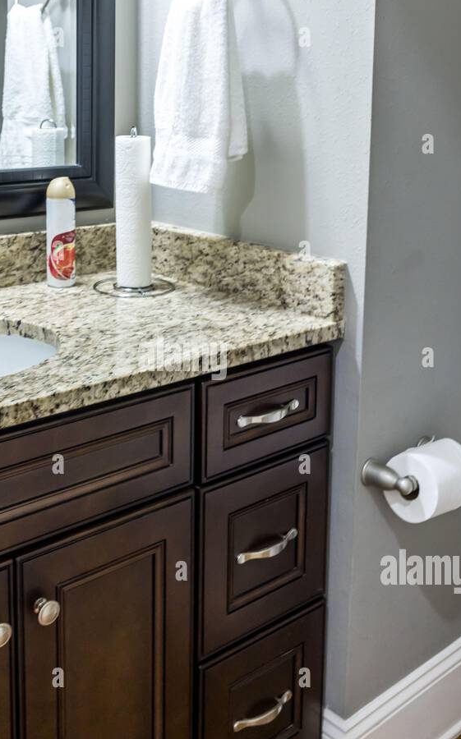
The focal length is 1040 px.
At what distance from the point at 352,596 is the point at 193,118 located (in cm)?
83

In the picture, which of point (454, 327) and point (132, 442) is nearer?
point (132, 442)

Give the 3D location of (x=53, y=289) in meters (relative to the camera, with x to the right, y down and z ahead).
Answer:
(-0.30, -0.14, 1.77)

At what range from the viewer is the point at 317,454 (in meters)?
1.68

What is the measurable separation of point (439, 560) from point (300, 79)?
91 cm

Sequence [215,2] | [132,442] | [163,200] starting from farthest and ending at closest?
[163,200], [215,2], [132,442]

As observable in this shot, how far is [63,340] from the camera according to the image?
1.48 metres

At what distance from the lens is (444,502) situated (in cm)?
170

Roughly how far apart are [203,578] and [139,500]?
0.20 m

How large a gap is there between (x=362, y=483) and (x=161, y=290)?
0.48m

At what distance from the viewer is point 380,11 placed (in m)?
1.51

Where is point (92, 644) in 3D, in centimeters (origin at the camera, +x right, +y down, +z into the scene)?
(-18, 37, 136)

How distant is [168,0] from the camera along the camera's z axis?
182 cm

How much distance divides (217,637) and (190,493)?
0.25 metres

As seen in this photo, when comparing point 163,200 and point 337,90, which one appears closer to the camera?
point 337,90

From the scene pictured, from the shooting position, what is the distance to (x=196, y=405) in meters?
1.45

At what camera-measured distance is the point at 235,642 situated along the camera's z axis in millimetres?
1606

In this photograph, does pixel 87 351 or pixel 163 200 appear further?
pixel 163 200

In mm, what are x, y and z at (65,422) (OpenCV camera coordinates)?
(-203, 65, 1264)

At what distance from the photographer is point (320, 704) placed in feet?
5.95

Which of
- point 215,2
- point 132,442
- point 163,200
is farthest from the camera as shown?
point 163,200

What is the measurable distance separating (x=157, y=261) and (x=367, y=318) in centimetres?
46

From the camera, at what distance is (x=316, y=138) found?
162cm
